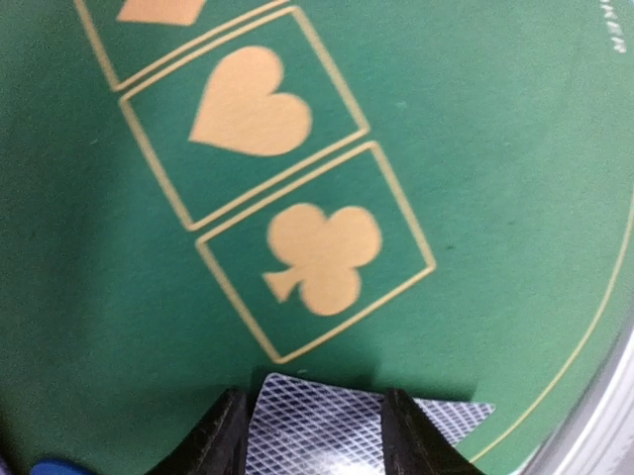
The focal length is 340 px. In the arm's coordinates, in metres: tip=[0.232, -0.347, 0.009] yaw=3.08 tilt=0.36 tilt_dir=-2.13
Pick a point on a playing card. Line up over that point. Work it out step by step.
Playing card: at (311, 427)
Going straight down, the gripper lands at: (315, 403)
Error right in the picture ≈ -0.001 m
Error up in the picture ≈ -0.009 m
Picture right, in the arm's axes = (cos(yaw), sin(yaw)) = (cos(3.08), sin(3.08)) = (-0.998, 0.062)
Picture up, in the arm's axes = (-sin(yaw), cos(yaw)) = (-0.062, -0.998)
Move = error right × picture right + error up × picture up = -0.001 × (-0.998, 0.062) + (-0.009) × (-0.062, -0.998) = (0.002, 0.009) m
Target = tip + move = (0.232, -0.347) + (0.002, 0.009) = (0.234, -0.338) m
Distance to move = √(0.002² + 0.009²) = 0.009 m
Lined up before the move (within 0.02 m)? 0.009 < 0.02, so yes
